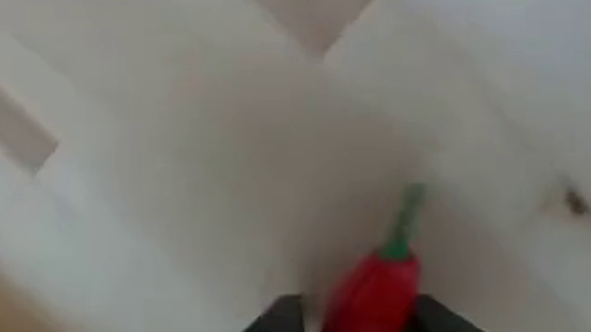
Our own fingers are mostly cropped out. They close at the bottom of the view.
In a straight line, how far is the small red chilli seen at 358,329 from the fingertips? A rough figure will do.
It's 1cm.
